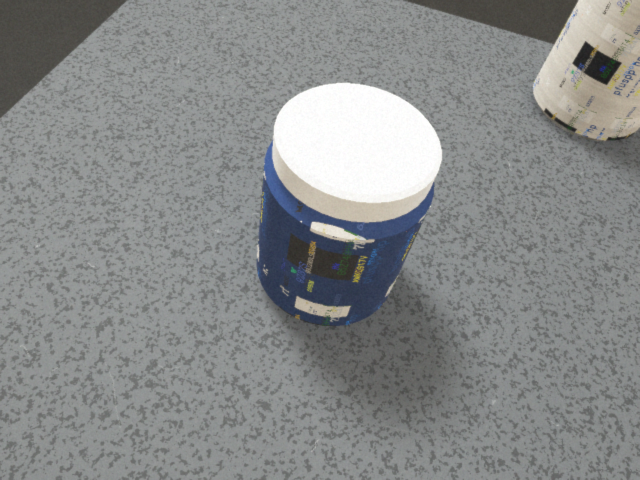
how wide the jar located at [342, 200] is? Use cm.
6.4 centimetres
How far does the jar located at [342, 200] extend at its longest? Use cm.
10.9 centimetres
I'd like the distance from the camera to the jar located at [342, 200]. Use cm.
18.8 centimetres
